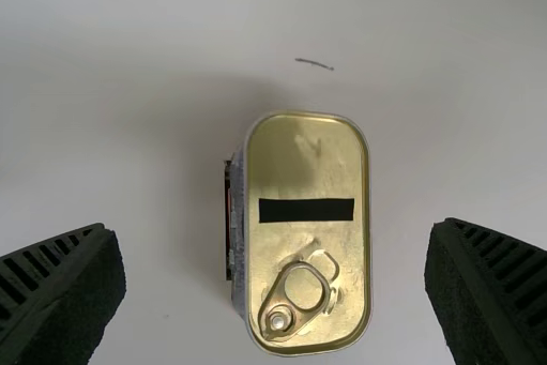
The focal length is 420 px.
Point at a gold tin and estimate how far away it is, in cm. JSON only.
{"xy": [300, 213], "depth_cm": 16.9}
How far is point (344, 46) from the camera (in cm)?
24.0
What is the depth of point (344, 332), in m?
0.172
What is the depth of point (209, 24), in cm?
21.2
